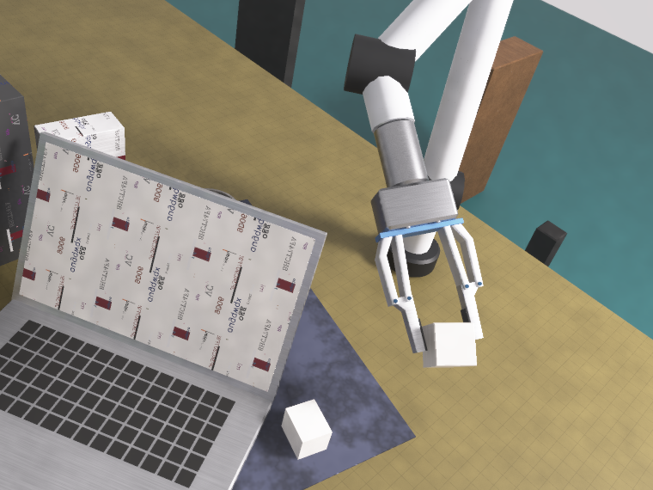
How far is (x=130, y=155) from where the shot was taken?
1048 millimetres

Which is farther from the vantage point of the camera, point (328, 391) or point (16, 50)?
point (16, 50)

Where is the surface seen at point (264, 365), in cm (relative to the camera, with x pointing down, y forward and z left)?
(13.6, 72.4, 7.0)

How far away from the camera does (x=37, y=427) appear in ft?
2.163

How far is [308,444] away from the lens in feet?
2.246

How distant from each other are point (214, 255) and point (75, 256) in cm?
17.0

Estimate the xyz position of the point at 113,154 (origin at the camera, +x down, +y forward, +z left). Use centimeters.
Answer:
(-11.5, 81.6, 26.9)

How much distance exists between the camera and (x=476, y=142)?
2.391 m

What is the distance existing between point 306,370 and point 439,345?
20.6 centimetres

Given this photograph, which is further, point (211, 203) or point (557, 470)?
point (557, 470)

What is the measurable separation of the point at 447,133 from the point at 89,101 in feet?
2.175

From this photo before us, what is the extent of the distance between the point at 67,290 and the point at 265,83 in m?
0.692

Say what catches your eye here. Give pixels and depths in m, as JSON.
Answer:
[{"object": "laptop", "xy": [138, 335], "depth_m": 0.749}, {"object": "block", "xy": [306, 429], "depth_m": 0.688}, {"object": "cube", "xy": [449, 345], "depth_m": 0.647}]

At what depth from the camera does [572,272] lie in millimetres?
2458

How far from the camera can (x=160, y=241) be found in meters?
0.715

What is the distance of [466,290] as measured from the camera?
2.224 feet

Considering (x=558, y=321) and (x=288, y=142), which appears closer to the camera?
(x=558, y=321)

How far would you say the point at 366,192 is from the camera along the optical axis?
1090mm
